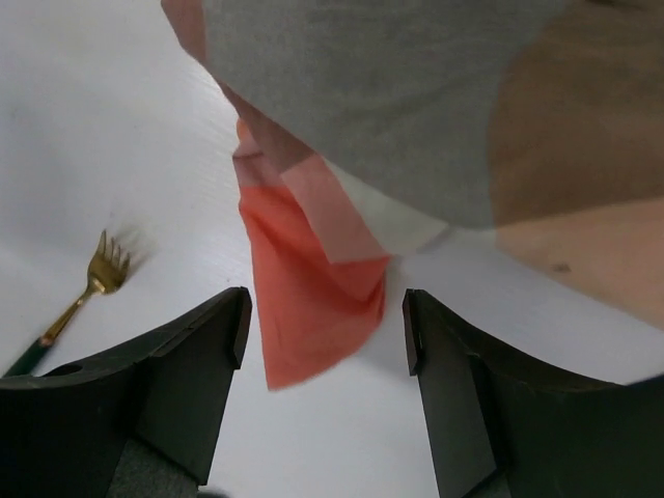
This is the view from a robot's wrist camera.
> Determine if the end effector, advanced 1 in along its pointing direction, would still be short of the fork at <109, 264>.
Yep.
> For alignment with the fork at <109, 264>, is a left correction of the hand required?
Yep.
